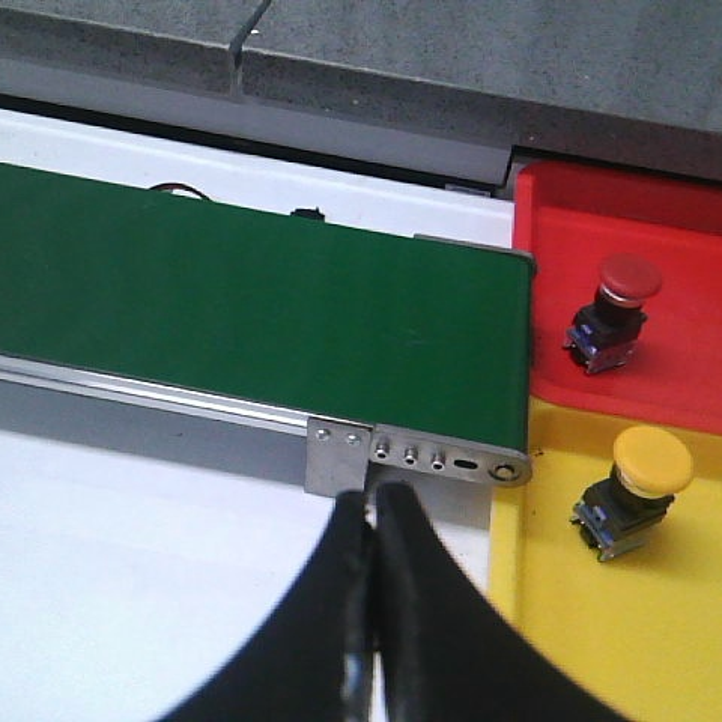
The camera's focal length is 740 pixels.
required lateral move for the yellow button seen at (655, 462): Right
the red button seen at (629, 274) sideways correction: 6 in right
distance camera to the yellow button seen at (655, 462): 14 in
